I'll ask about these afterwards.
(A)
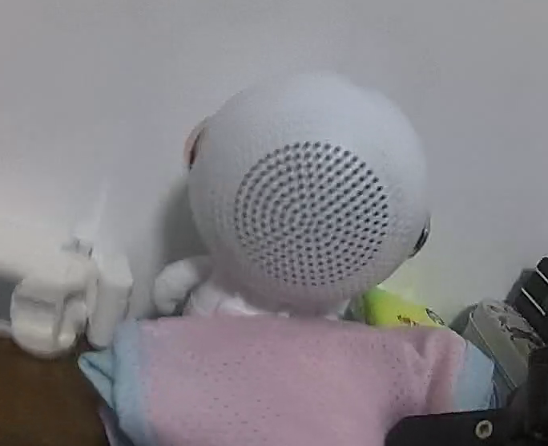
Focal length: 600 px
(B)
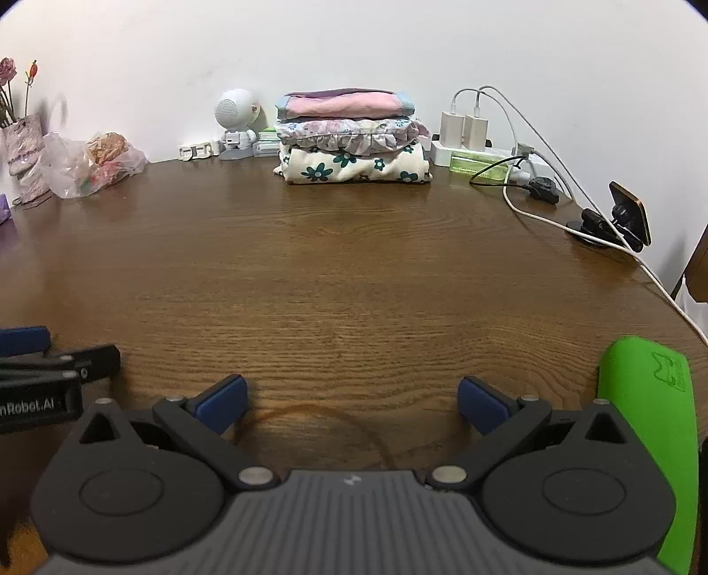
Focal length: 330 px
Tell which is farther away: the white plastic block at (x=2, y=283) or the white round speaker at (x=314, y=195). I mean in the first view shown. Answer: The white plastic block.
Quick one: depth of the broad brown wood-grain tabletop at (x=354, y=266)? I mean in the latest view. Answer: Roughly 9.9 in.
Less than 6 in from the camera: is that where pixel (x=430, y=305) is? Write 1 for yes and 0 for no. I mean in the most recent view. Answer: 0
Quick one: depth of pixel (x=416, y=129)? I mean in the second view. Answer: Roughly 14.2 in.
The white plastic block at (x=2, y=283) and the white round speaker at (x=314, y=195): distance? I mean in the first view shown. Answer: Roughly 4.7 in.
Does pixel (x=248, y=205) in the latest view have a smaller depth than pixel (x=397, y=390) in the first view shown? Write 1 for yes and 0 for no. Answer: 0
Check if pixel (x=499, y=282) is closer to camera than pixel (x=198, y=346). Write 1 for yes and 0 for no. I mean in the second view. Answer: 0
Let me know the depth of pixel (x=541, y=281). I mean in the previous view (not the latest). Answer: Roughly 10.3 in.
